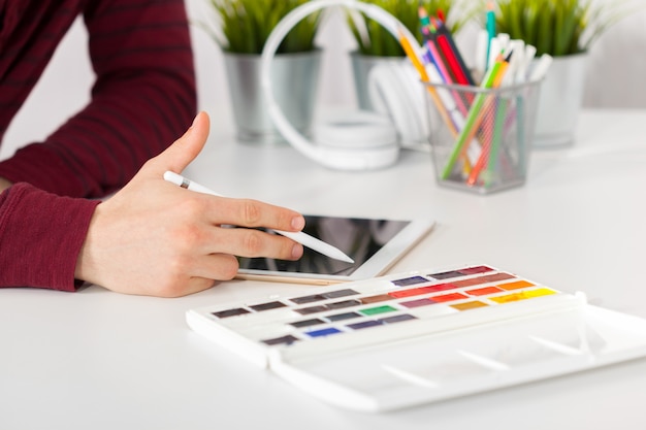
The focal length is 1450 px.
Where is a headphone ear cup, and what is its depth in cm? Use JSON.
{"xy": [399, 101], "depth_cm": 149.5}
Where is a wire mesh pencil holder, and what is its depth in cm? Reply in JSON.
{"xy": [481, 134], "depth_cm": 132.4}
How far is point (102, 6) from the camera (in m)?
1.48
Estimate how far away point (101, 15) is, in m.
1.49
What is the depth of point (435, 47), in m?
1.35
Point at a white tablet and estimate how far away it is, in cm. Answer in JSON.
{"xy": [347, 238], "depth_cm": 116.8}
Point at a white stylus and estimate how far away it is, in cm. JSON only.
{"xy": [292, 235], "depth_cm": 109.2}
